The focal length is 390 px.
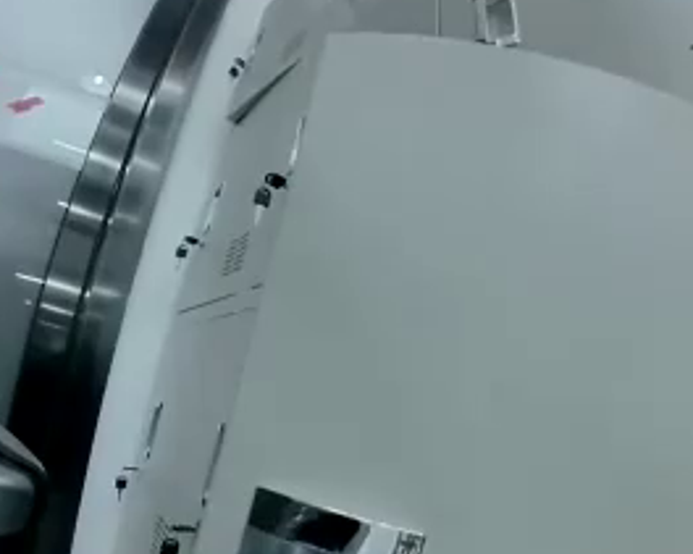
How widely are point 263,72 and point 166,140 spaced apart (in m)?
0.253

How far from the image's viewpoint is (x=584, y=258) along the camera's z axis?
0.749 ft

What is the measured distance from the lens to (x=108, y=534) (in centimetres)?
55.6

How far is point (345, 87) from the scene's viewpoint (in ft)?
1.778

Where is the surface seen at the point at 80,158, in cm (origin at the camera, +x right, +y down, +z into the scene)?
(-64.3, -34.6, 89.9)

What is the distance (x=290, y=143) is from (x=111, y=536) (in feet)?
2.563

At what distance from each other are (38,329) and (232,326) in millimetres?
572

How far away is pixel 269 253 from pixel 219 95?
622 millimetres

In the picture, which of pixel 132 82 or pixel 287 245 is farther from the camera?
pixel 132 82

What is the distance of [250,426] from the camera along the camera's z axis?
0.388 m

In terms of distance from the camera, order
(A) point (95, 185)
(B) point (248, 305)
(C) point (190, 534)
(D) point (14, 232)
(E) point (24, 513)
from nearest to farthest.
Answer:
(E) point (24, 513) → (C) point (190, 534) → (B) point (248, 305) → (D) point (14, 232) → (A) point (95, 185)

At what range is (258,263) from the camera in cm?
53.7

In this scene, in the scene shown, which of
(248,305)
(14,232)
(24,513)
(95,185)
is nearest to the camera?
(24,513)

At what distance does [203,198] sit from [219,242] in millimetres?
224

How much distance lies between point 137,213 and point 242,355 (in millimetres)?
488

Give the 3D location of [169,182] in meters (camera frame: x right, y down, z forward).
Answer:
(-0.365, -0.221, 0.828)

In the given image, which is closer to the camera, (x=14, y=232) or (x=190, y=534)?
(x=190, y=534)

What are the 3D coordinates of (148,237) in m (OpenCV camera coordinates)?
(-0.396, -0.099, 0.771)

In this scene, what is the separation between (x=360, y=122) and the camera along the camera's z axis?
477 mm

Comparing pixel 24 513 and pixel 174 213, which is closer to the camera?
pixel 24 513

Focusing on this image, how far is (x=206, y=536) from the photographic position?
0.361m

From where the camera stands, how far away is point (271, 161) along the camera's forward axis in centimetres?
64.0

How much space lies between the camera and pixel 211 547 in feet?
1.138
